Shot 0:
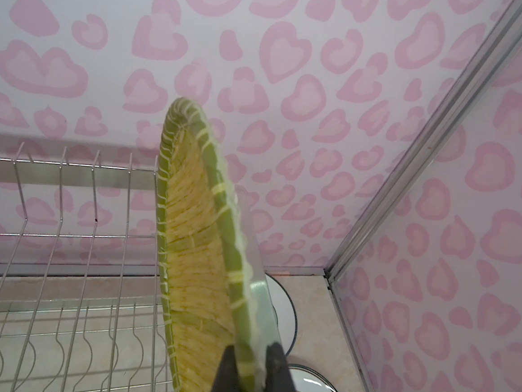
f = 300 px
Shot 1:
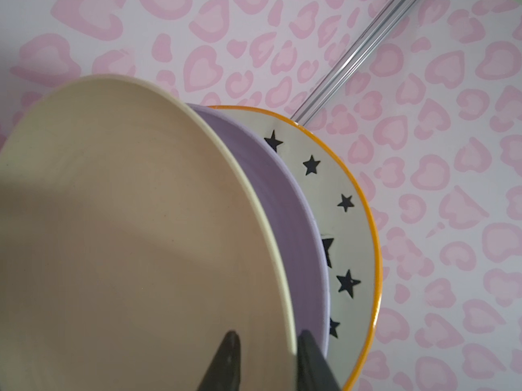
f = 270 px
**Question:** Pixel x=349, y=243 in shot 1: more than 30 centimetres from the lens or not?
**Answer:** No

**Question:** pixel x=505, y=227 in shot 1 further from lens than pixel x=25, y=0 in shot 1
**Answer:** Yes

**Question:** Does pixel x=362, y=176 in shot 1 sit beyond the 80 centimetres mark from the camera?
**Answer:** No

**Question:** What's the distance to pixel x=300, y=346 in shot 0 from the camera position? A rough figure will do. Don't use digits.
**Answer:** Sixty-two centimetres

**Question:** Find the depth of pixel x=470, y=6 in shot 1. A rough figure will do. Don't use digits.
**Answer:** Fifty-four centimetres

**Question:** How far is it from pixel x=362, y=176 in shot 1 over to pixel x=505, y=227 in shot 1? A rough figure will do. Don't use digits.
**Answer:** Twenty-seven centimetres

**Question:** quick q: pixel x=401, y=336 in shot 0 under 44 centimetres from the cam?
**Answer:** No

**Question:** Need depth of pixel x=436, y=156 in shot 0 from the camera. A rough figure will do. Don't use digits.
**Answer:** Fifty-five centimetres

